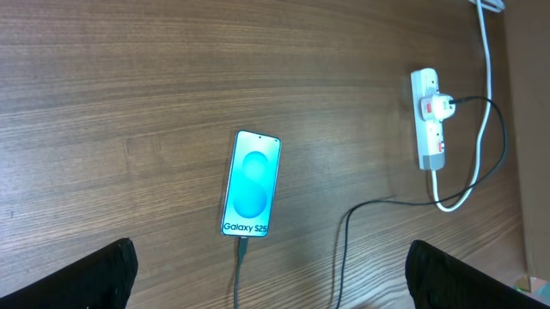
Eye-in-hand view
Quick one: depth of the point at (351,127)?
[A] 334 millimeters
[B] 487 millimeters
B

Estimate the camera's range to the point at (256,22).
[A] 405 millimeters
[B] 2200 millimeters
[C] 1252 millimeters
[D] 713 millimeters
A

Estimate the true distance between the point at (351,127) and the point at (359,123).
20 millimeters

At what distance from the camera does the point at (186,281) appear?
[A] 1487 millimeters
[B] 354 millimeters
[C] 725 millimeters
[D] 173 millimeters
B

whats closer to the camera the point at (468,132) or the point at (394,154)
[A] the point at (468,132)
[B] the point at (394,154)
B

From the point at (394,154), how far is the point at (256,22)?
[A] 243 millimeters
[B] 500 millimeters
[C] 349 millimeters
C

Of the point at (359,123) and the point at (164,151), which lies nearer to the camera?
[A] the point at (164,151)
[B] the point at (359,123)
A

